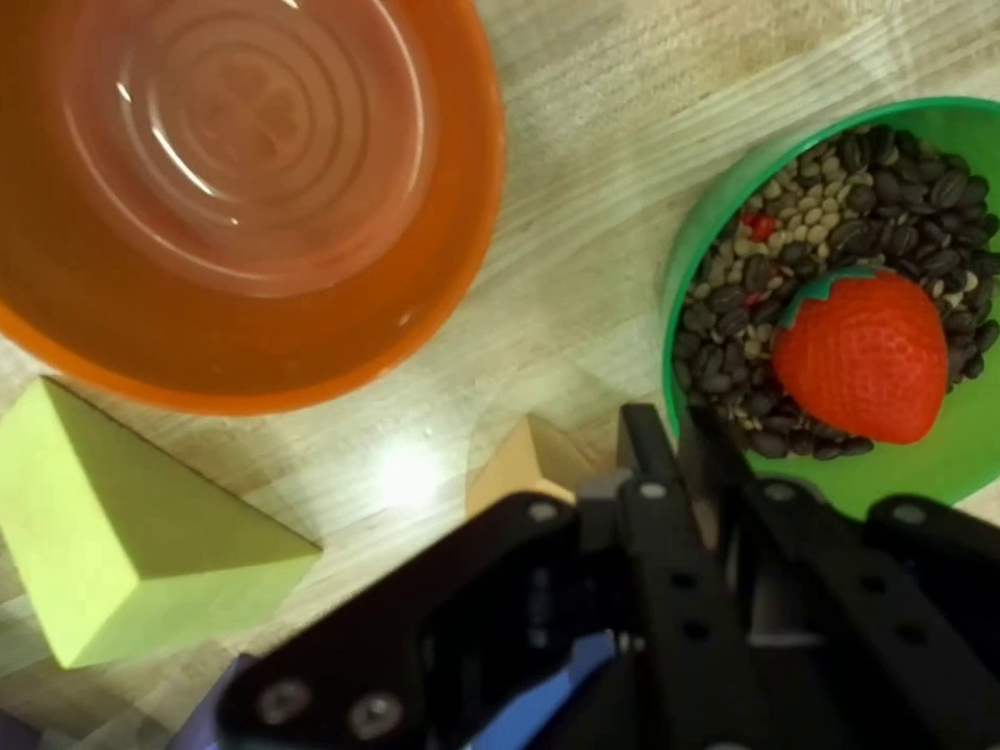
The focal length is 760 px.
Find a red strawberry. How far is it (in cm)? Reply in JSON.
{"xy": [864, 359], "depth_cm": 19.7}
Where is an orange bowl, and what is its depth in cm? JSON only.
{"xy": [285, 354], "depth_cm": 19.2}
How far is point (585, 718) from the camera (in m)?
0.083
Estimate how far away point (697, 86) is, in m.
0.209
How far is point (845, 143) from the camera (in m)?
0.200
